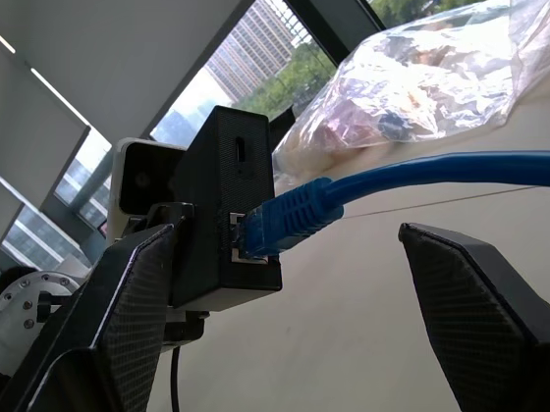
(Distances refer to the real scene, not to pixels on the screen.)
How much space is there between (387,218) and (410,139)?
11.2cm

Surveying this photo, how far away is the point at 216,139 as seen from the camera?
4.61 inches

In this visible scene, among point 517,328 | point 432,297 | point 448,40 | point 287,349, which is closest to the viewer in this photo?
point 517,328

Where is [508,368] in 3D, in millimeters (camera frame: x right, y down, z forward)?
(38, 26, 64)

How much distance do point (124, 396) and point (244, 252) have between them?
0.050 meters

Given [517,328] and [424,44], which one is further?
[424,44]

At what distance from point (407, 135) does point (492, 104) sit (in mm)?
84

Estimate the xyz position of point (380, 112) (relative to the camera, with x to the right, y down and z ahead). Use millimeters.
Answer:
(115, -103, 433)

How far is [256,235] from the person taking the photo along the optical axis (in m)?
0.101

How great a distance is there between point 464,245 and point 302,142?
0.482m

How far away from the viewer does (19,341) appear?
0.199 m

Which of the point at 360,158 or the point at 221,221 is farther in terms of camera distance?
the point at 360,158

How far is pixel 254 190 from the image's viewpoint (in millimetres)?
115

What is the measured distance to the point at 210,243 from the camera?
11.0 cm

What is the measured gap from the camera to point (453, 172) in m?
0.068

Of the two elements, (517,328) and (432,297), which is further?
(432,297)

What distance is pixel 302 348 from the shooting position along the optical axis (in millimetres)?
278

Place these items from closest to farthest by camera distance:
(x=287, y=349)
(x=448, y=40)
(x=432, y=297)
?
1. (x=432, y=297)
2. (x=287, y=349)
3. (x=448, y=40)

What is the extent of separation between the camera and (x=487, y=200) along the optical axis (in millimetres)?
263

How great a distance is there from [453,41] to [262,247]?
1.426ft

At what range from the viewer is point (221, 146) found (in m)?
0.116

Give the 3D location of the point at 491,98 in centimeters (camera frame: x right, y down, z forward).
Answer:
(18.9, -9.4, 34.8)

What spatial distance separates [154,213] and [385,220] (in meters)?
0.240
